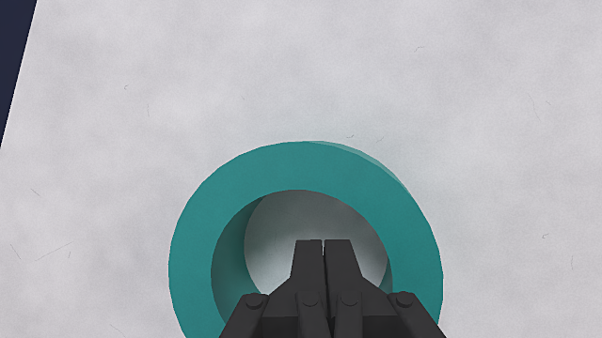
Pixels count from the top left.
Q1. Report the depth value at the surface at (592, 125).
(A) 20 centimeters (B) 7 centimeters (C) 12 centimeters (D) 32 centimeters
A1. (A) 20 centimeters

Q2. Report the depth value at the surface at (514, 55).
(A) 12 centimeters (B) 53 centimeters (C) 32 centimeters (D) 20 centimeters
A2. (D) 20 centimeters

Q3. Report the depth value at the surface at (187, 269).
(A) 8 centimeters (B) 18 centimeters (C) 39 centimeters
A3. (B) 18 centimeters

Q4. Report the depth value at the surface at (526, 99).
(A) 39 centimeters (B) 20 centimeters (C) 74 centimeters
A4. (B) 20 centimeters

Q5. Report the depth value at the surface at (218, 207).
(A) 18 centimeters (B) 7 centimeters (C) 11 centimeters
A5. (A) 18 centimeters

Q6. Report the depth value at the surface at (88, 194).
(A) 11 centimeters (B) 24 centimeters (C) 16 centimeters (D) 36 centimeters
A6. (B) 24 centimeters

